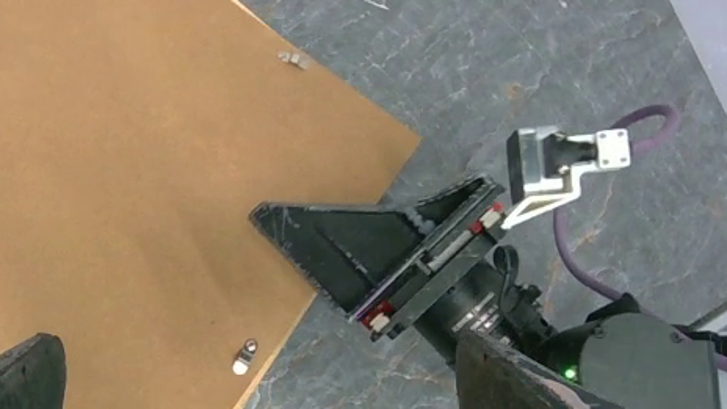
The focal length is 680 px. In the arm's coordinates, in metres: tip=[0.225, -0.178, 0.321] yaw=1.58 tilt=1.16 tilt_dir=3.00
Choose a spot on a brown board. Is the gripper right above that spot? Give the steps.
Brown board: pixel (13, 119)
Going straight down, the gripper lands at: (111, 406)
Error right in the picture ≈ -0.072 m
Error up in the picture ≈ 0.183 m
Picture right, in the arm's axes = (cos(yaw), sin(yaw)) = (cos(1.58), sin(1.58)) = (-0.009, 1.000)
Picture up, in the arm's axes = (-sin(yaw), cos(yaw)) = (-1.000, -0.009)
Move = error right * picture right + error up * picture up = -0.072 * (-0.009, 1.000) + 0.183 * (-1.000, -0.009) = (-0.182, -0.074) m
New position = tip + move = (0.225, -0.178) + (-0.182, -0.074) = (0.043, -0.252) m
Distance to move = sqrt((-0.182)^2 + (-0.074)^2) = 0.196 m
Lined up (within 0.02 m)? 0.196 >= 0.02, so no
